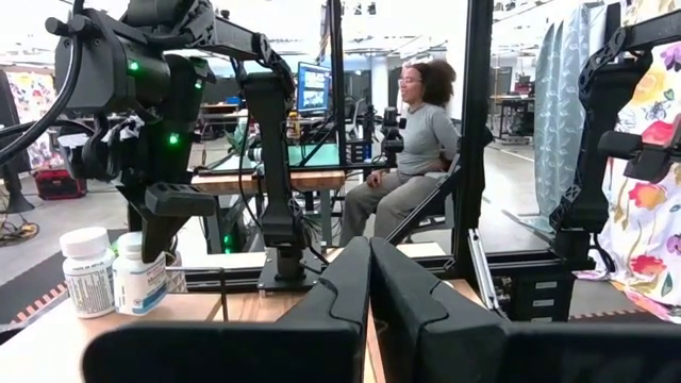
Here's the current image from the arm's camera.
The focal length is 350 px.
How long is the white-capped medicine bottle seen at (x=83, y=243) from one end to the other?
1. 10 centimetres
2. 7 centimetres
1
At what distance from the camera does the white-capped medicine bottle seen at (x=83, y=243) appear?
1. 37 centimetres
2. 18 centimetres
1
